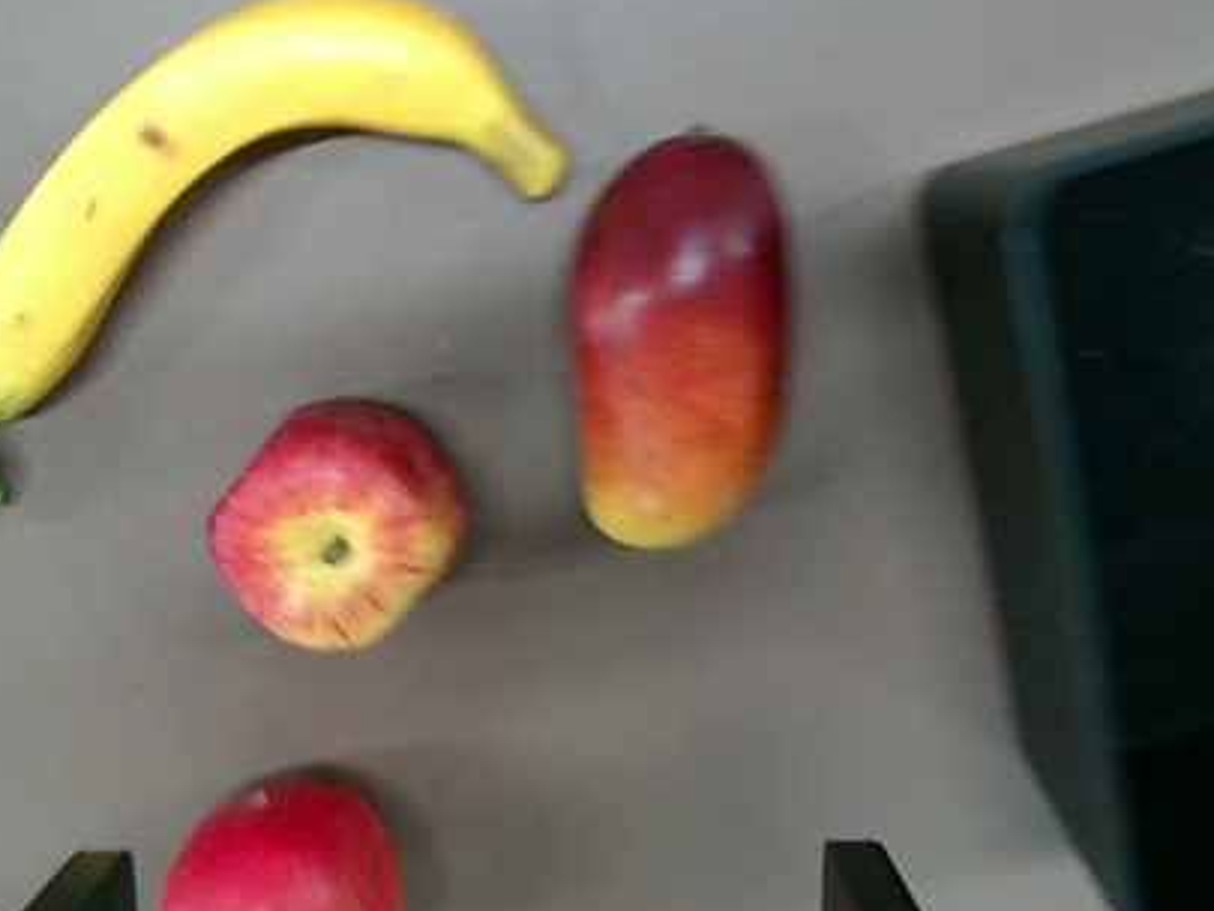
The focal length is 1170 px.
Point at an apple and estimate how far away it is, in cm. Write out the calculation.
Location: (334, 525)
Endpoints: (260, 443), (417, 600)
Size in pixels = √((417 − 260)² + (600 − 443)²) = 222 px
Physical size ≈ 6.1 cm
Depth = focal length × physical size / size in pixels = 1170 × 6.1 / 222 = 32.1 cm
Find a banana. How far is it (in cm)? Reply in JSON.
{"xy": [322, 58], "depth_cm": 30.7}
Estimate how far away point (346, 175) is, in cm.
35.0
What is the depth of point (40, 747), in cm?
40.0
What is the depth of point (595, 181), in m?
0.353
